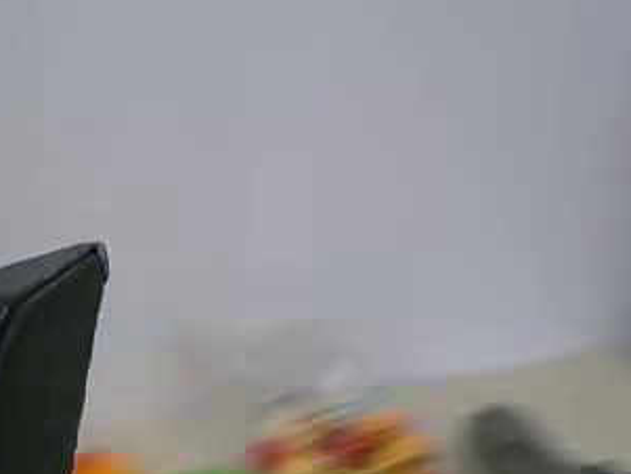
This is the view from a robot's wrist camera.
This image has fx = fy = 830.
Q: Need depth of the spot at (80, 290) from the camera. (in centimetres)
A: 9.3
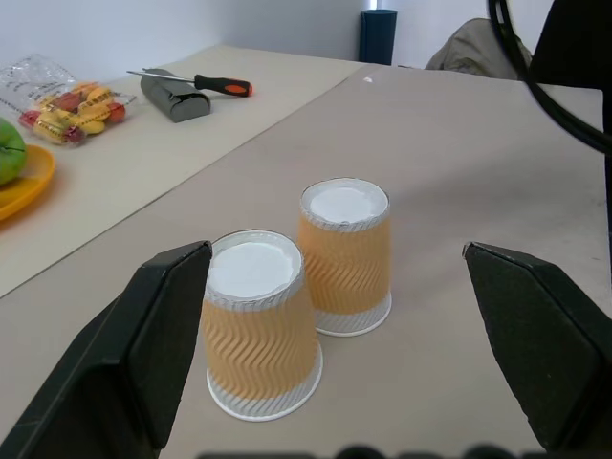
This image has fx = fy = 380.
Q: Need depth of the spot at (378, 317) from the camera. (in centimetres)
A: 25.9
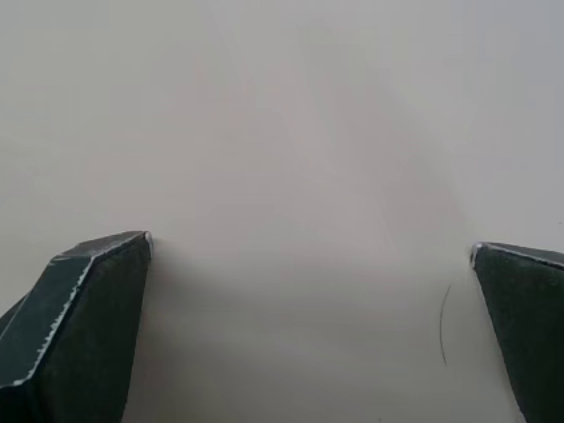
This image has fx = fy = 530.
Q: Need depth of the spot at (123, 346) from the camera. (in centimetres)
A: 8.1
